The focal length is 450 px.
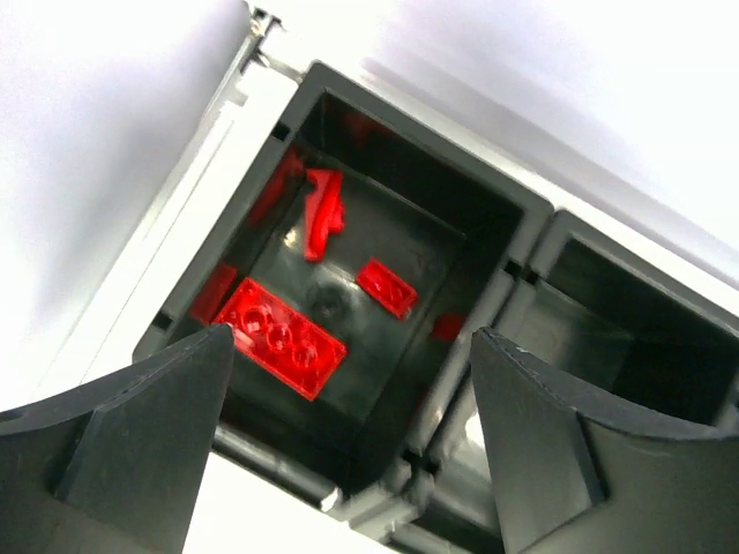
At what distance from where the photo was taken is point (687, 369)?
22.5 centimetres

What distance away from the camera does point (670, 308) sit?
0.207 metres

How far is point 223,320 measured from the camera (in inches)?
9.03

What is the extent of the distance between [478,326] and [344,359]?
0.311ft

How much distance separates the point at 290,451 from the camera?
0.219m

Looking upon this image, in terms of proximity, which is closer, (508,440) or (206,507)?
(508,440)

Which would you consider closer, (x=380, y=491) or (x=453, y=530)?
(x=380, y=491)

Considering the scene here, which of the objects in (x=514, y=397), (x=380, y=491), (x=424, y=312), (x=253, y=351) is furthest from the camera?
(x=424, y=312)

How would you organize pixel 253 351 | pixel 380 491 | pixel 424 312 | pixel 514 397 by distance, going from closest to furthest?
1. pixel 514 397
2. pixel 380 491
3. pixel 253 351
4. pixel 424 312

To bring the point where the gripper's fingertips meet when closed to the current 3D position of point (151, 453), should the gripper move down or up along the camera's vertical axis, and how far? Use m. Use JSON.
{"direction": "down", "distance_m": 0.019}

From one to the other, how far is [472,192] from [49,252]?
0.209 meters

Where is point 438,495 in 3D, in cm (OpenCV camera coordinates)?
(4.3, 12.3, 26.1)

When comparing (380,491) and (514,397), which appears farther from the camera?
(380,491)

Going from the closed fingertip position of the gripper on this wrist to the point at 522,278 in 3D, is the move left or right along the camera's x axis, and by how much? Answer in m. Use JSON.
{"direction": "right", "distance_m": 0.072}

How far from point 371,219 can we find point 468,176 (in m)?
0.081

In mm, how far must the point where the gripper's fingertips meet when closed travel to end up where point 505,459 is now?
62

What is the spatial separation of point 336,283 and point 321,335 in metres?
0.037

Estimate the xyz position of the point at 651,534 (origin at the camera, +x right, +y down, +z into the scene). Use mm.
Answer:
(38, 33, 59)

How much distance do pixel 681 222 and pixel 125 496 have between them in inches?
12.14

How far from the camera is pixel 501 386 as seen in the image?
11.4 centimetres

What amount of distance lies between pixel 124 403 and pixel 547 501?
0.083 m

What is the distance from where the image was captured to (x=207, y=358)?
0.128 metres

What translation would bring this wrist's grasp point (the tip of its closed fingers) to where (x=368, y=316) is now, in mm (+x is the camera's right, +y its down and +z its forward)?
(8, 2, 110)

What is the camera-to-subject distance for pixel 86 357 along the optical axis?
25.1 centimetres

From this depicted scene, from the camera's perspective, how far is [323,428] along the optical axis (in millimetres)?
254

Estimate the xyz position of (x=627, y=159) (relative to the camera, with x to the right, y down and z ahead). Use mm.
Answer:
(140, -66, 237)

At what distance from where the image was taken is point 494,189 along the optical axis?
19.3cm
